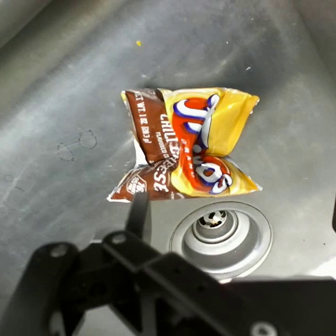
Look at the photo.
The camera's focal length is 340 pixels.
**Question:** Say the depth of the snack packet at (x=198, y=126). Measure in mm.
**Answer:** 241 mm

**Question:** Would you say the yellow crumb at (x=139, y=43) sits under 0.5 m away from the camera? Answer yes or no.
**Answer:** Yes

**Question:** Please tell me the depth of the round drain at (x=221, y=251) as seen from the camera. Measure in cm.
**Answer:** 41.9 cm

